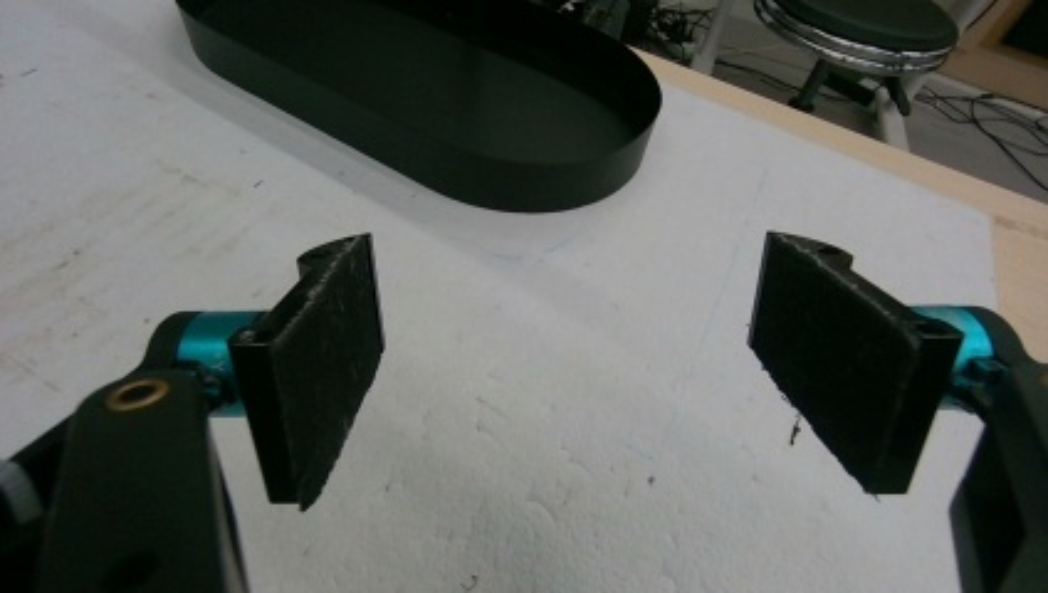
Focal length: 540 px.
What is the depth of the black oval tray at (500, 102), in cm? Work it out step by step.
Physical size ≈ 20.4 cm
Opposite edges: (275, 106), (658, 106)
Apparent size = 658 − 275 = 383 px
Distance from the camera = focal length × physical size / apparent size = 540 × 20.4 / 383 = 28.8 cm
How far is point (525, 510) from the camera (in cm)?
16.8
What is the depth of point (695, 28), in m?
1.86
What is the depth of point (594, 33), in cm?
32.2
